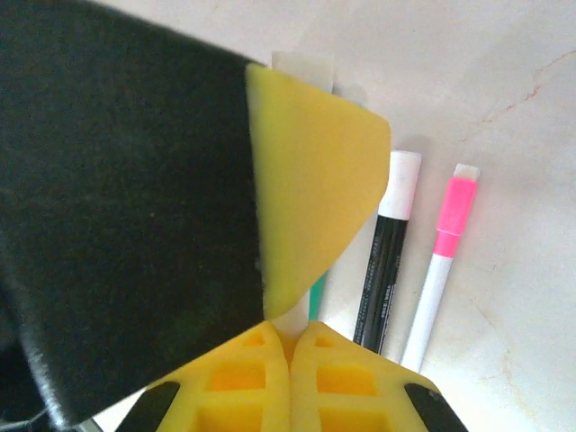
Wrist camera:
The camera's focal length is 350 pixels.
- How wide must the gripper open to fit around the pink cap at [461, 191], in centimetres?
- 1 cm
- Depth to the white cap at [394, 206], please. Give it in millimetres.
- 165 mm
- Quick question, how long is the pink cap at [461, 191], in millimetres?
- 41 mm
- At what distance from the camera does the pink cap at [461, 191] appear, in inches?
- 6 in
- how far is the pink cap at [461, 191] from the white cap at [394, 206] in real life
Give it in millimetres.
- 29 mm
